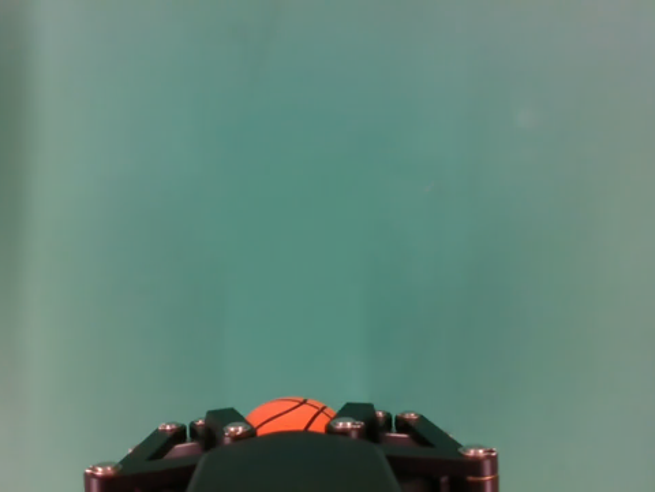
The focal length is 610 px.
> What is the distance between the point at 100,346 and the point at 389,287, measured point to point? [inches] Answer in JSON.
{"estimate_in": 6.6}
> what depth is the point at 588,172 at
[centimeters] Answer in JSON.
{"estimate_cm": 34.6}
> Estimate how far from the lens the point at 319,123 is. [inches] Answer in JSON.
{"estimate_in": 13.5}
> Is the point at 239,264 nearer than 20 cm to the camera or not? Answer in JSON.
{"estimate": false}
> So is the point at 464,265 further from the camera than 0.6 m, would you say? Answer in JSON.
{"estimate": false}
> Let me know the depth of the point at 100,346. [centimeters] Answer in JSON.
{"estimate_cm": 34.6}
